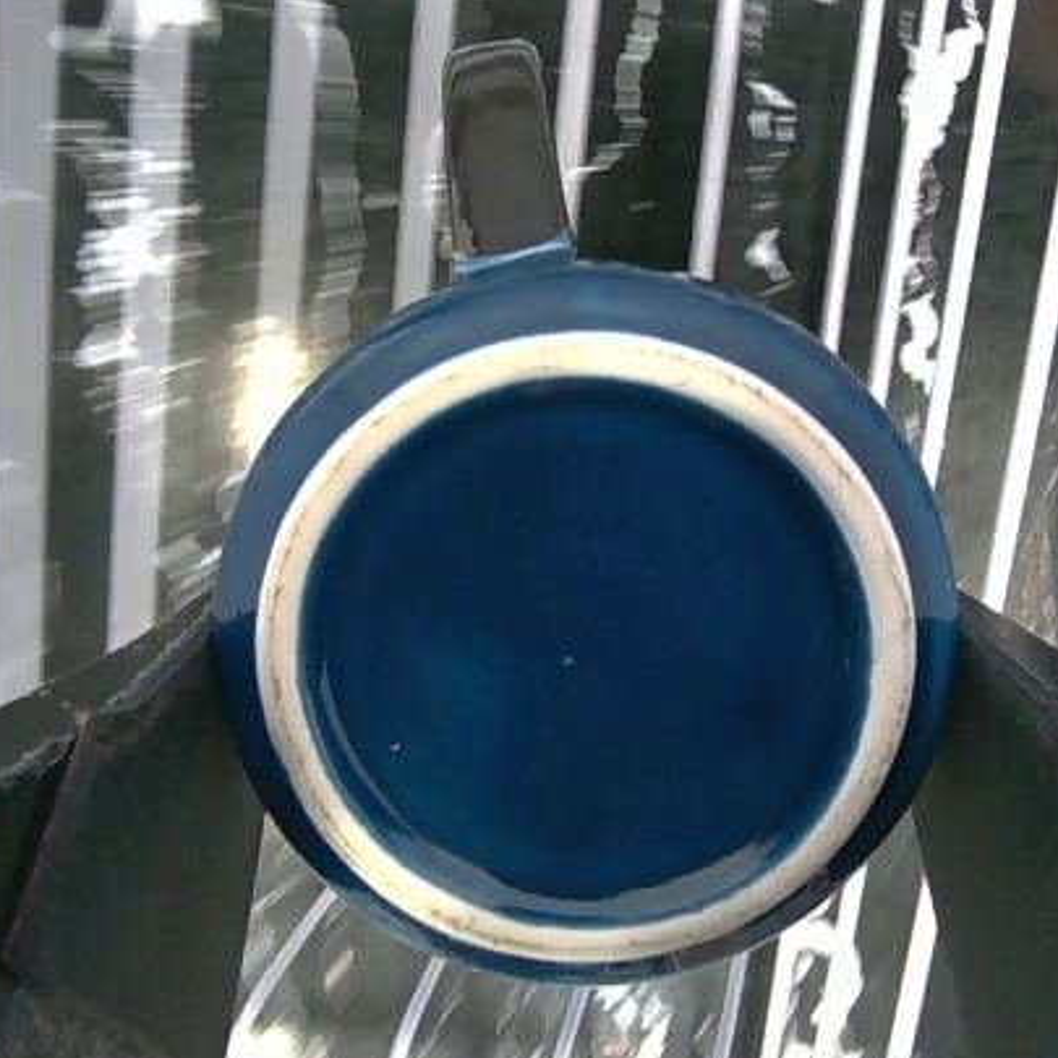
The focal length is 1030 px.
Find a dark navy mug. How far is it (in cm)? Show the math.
Location: (589, 599)
Edges: (332, 366), (841, 880)
Span in pixels = sqrt((841 - 332)^2 + (880 - 366)^2) = 723 px
True span ≈ 8.0 cm
Depth = focal length * true span / span in pixels = 1030 * 8.0 / 723 = 11.4 cm
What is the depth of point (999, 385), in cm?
24.5
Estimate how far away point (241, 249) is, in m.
0.243
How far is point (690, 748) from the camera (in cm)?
11.3
